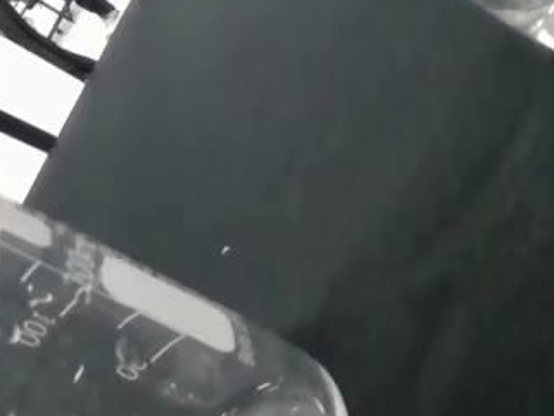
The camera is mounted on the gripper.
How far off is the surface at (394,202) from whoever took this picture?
6.9 inches
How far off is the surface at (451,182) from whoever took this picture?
6.4 inches
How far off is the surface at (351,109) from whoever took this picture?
8.5 inches
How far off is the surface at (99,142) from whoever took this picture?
18.5 inches
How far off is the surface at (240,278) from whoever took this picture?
8.7 inches
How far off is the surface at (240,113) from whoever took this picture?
11.5 inches
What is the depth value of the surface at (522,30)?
5.7 inches
